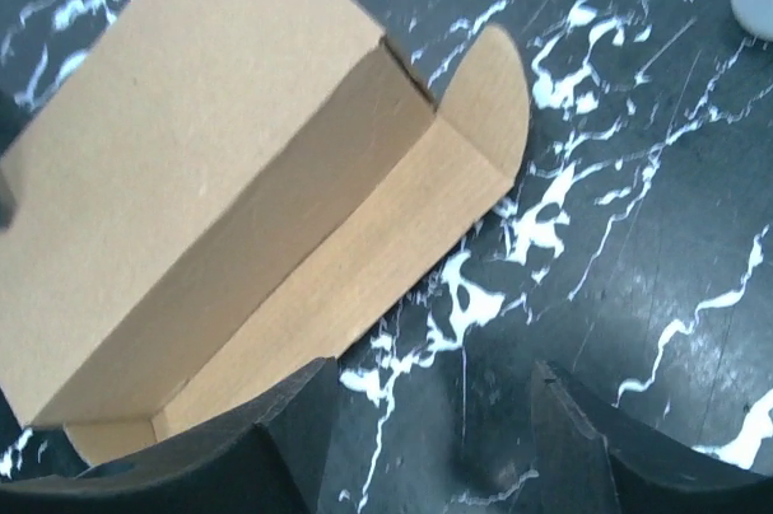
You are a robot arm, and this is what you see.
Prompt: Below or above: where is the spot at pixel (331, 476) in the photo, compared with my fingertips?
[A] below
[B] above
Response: [A] below

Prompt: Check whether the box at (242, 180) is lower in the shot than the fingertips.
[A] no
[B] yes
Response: [A] no

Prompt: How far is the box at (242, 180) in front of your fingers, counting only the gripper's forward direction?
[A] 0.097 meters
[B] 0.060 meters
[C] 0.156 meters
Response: [B] 0.060 meters

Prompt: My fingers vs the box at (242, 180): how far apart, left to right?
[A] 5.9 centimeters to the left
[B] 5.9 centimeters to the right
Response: [A] 5.9 centimeters to the left

